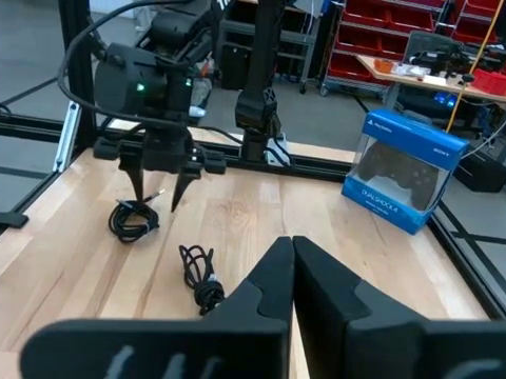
What does the blue game-controller box measure across, in cm? Round it. Tell me briefly.
Answer:
For the blue game-controller box, the width is 17 centimetres.
